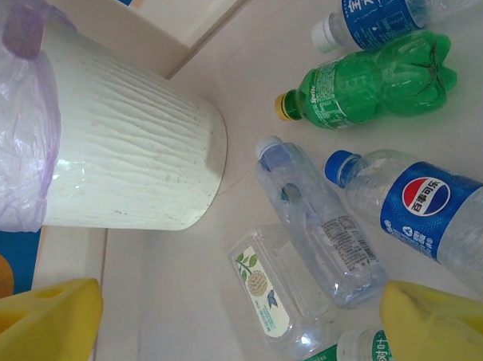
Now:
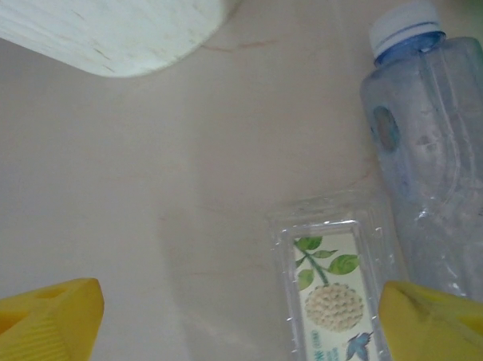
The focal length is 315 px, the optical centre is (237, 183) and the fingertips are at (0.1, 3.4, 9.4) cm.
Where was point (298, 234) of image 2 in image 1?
[236, 256]
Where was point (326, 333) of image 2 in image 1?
[259, 298]
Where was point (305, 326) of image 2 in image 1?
[252, 299]
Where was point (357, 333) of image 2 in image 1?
[268, 292]
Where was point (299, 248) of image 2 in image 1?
[238, 262]
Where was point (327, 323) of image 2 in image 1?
[258, 293]
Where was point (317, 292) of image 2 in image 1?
[249, 279]
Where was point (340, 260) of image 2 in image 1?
[251, 259]
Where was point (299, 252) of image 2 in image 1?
[239, 264]
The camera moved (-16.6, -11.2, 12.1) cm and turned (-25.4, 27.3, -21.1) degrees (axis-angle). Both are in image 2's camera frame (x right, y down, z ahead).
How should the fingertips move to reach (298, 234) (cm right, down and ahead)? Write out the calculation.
Same point in image 1: (236, 256)
Lens distortion: small
With the camera's turn undone = (236, 256) rotated by (25.4, -27.3, 21.1) degrees = (71, 77)
Parallax in x = 71 − 298 = -227 px
Pixels from centre = 71 − 237 = -166 px
Depth = (focal length × move right − pixels from centre × move ahead) ÷ parallax = (315 × (-16.6) − (-166) × 12.1) ÷ (-227) = (-5229 − (-2008.6)) ÷ (-227) = -3220.4 ÷ (-227) = 14.2 cm
Right of the camera = (x − centre x) × depth ÷ focal length = (298 − 237) × 14.2 ÷ 315 = 2.7 cm
Down from the camera = (y − centre y) × depth ÷ focal length = (234 − 183) × 14.2 ÷ 315 = 2.3 cm
Offset = (right, down, depth) − fingertips = (2.7, 2.3, 14.2) − (0.1, 3.4, 9.4) = (2.6, -1.1, 4.8) cm
Between the fingers? no
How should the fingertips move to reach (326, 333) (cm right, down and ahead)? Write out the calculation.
Same point in image 1: (259, 298)
Lens distortion: small
With the camera's turn undone = (259, 298) rotated by (25.4, -27.3, 21.1) degrees = (86, 129)
Parallax in x = 86 − 326 = -240 px
Pixels from centre = 86 − 237 = -151 px
Depth = (focal length × move right − pixels from centre × move ahead) ÷ parallax = (315 × (-16.6) − (-151) × 12.1) ÷ (-240) = (-5229 − (-1827.1)) ÷ (-240) = -3401.9 ÷ (-240) = 14.2 cm
Right of the camera ≈ 4.1 cm
Down from the camera ≈ 6.9 cm
Offset = (right, down, depth) − fingertips = (4.1, 6.9, 14.2) − (0.1, 3.4, 9.4) = (4.0, 3.5, 4.8) cm
Between the fingers? no
